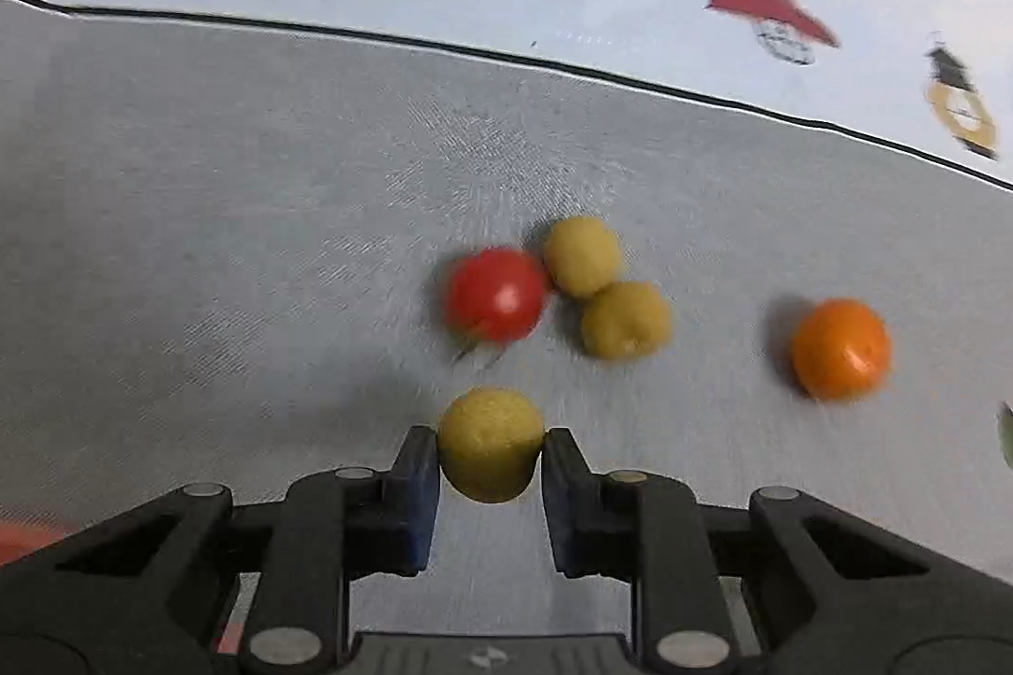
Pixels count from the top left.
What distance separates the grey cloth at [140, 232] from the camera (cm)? About 20.7 centimeters from the camera.
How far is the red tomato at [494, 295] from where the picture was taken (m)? The depth is 0.208 meters.
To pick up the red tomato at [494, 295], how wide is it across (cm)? The red tomato at [494, 295]: about 3.1 centimeters.
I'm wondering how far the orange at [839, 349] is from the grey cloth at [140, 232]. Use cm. Somewhere around 24.1 centimeters.
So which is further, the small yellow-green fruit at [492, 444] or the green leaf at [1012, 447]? The green leaf lies farther out.
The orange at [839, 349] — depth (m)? 0.221 meters or so.
